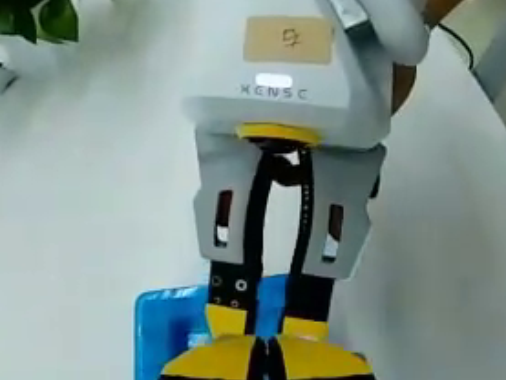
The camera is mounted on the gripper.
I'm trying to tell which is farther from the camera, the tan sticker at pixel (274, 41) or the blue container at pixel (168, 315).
blue container
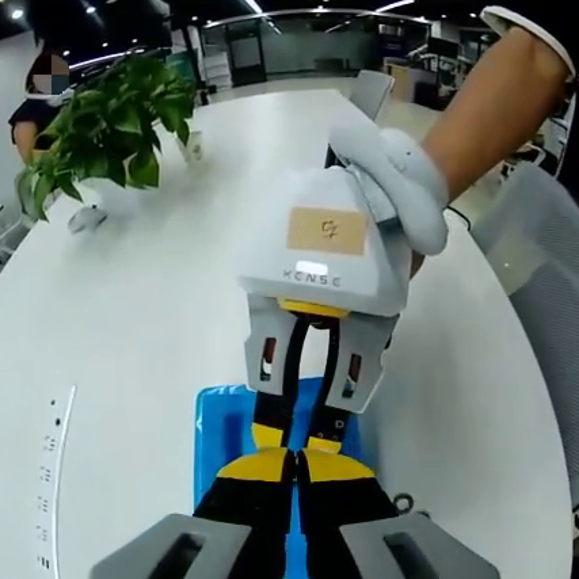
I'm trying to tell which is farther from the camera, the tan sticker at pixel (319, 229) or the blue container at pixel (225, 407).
blue container
